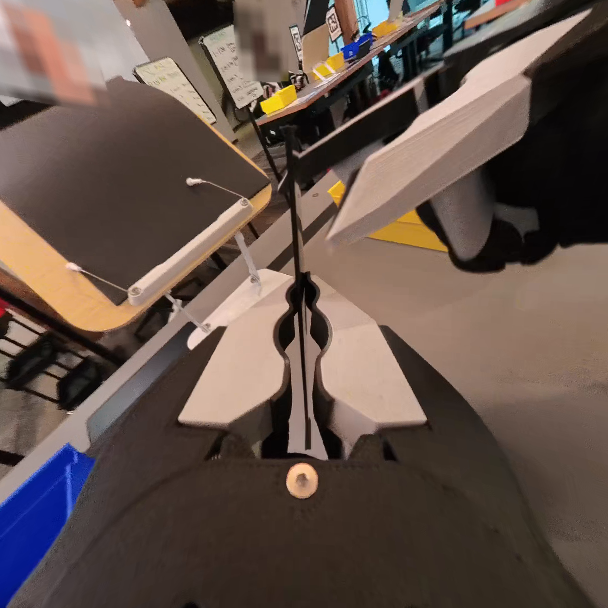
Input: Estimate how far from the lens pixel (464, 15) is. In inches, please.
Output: approximately 153.1 inches
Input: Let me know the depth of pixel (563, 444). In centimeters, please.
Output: approximately 20.4 centimeters
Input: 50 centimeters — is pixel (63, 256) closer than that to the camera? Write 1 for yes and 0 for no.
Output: 1
